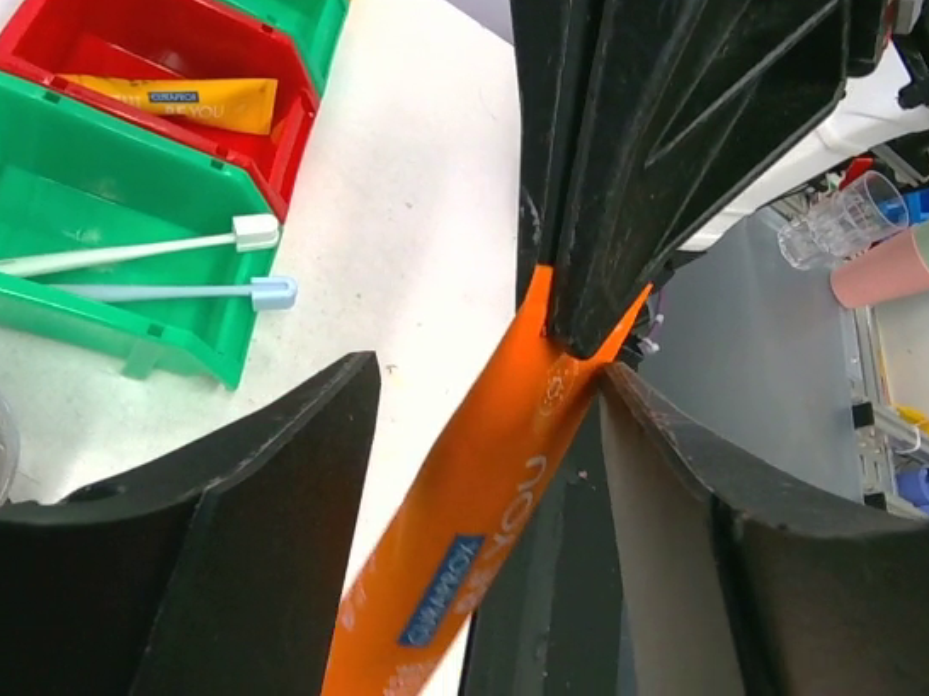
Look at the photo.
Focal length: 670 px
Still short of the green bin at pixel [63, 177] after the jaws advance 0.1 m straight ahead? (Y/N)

Y.

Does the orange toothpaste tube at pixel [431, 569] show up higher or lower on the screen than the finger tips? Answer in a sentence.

The orange toothpaste tube at pixel [431, 569] is lower in the image.

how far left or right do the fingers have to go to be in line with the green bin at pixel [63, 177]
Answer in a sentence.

That's 0.278 m to the left.

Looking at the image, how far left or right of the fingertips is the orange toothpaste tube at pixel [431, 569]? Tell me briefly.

About 0.010 m to the left, I think.

